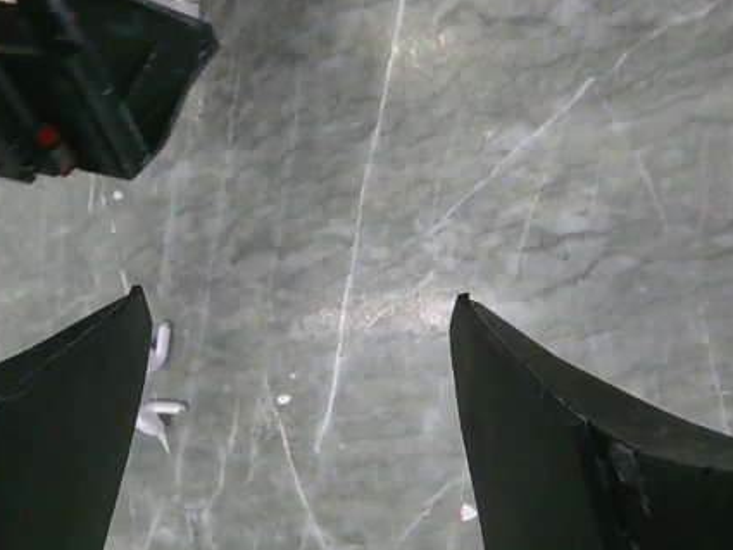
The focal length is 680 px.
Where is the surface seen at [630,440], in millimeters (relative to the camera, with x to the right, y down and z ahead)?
(28, 17, 74)

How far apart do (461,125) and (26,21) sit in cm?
17.4

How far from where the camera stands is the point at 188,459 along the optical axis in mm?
392

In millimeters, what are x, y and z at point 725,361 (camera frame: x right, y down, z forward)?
(144, 34, 283)

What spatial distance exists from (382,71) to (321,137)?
42 millimetres

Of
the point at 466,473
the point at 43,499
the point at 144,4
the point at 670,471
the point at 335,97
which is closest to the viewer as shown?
the point at 670,471

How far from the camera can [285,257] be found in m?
0.337

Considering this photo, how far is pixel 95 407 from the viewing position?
114mm

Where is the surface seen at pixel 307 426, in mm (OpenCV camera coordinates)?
(-31, 79, 359)

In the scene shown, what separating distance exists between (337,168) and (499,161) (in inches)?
2.94

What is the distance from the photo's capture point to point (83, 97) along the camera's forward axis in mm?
205

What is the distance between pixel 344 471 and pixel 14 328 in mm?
227

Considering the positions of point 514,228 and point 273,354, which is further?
point 273,354

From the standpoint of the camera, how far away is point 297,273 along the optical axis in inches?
13.28

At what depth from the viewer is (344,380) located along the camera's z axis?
0.344m

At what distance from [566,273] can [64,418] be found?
0.234 m

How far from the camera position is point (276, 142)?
0.323 metres

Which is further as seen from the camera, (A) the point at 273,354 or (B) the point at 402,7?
(A) the point at 273,354

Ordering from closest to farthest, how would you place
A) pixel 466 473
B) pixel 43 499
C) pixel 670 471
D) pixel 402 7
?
pixel 670 471, pixel 43 499, pixel 402 7, pixel 466 473

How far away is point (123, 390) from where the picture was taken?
0.129 meters

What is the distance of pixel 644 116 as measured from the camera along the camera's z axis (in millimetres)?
269

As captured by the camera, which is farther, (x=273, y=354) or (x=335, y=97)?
(x=273, y=354)

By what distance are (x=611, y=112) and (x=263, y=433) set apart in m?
0.236
